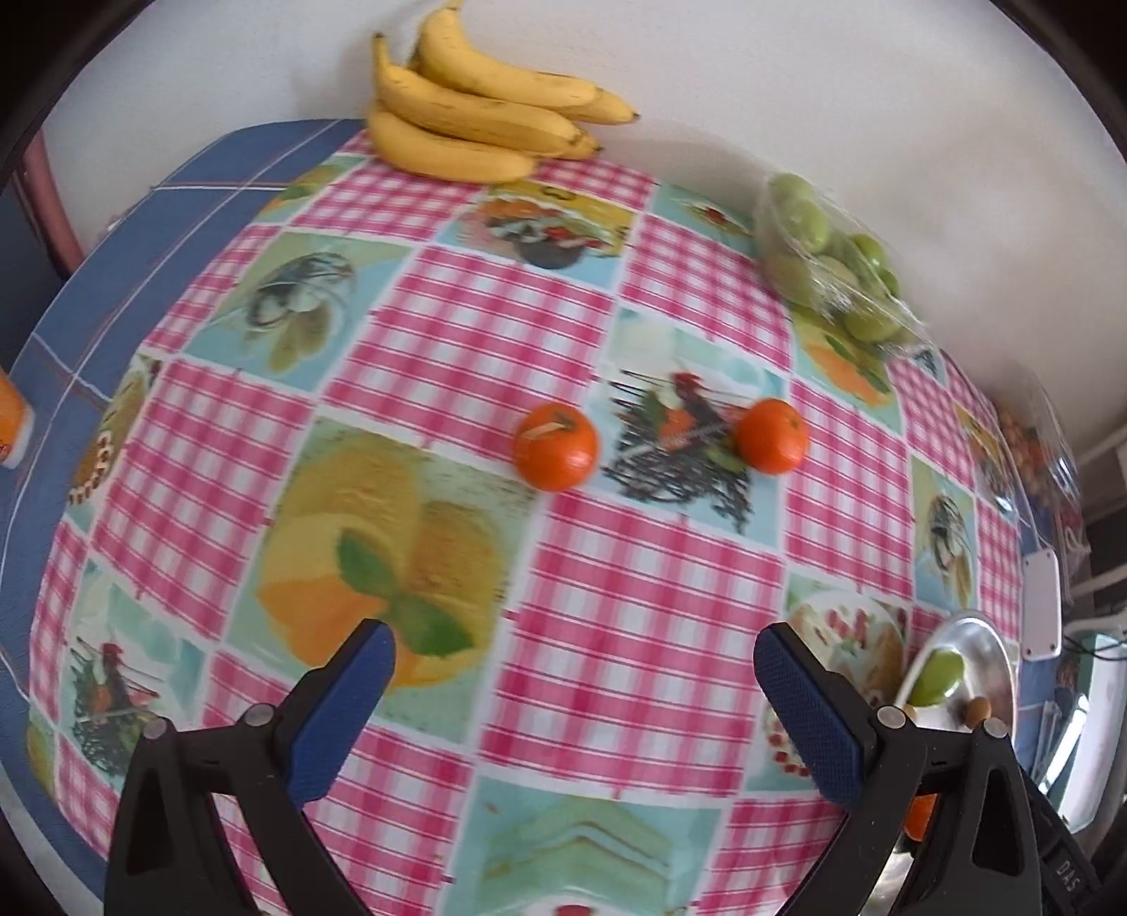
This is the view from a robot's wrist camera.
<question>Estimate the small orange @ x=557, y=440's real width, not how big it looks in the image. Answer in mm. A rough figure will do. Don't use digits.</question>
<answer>Thirty-four millimetres</answer>
